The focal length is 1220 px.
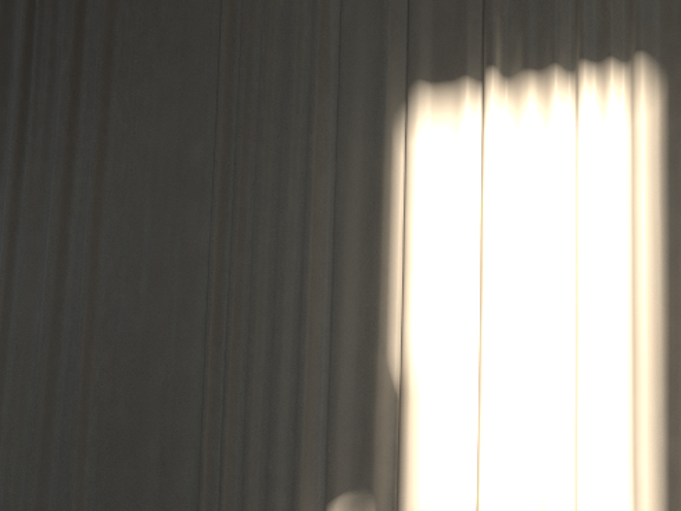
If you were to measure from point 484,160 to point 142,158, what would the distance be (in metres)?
2.85

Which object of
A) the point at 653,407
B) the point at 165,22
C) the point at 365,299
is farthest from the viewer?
the point at 165,22

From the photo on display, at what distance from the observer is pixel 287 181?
29.7 feet

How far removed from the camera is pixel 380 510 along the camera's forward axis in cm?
814

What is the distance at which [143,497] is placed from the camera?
29.6ft

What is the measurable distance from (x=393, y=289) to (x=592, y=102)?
185 cm

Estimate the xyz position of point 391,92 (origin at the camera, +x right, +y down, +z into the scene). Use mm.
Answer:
(373, -1137, 8833)

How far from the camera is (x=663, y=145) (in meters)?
7.86

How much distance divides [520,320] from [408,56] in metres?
2.10

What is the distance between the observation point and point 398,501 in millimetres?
8028

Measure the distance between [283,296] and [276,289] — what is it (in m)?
0.09

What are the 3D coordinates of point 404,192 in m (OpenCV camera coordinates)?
(0.45, -0.44, 8.69)

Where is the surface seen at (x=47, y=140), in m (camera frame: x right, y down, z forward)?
(-2.32, -0.89, 10.24)

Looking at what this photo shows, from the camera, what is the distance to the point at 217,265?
30.0ft

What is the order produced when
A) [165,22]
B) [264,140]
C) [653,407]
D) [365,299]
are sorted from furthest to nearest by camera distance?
[165,22] > [264,140] > [365,299] > [653,407]

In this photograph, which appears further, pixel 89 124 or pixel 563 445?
pixel 89 124

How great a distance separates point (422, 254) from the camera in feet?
27.6

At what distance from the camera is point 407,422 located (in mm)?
8130

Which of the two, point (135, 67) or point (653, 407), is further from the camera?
point (135, 67)

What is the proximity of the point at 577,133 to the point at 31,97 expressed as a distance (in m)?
4.62

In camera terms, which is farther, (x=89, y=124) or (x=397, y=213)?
(x=89, y=124)

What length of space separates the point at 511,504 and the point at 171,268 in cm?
324

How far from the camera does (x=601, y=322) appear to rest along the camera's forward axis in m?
7.74
